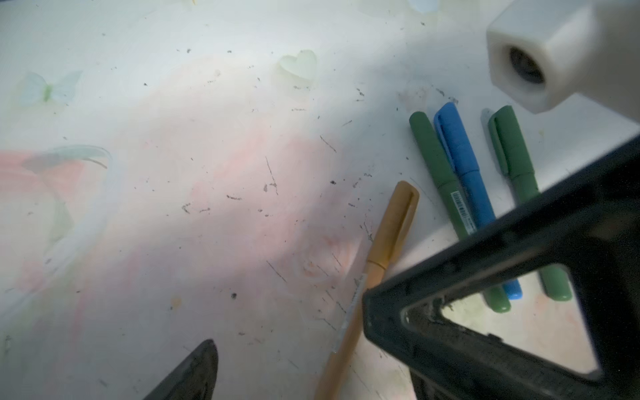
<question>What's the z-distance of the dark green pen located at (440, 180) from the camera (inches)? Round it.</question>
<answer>That's 6 in.</answer>
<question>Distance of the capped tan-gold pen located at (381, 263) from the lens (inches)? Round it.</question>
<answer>Roughly 5 in from the viewpoint.</answer>
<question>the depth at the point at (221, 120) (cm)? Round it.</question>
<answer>17 cm from the camera.</answer>
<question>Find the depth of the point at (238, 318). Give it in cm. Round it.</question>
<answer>13 cm.</answer>
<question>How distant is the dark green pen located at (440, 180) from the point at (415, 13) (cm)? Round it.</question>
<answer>Close to 18 cm.</answer>
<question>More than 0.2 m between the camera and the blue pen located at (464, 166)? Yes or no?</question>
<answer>No.</answer>
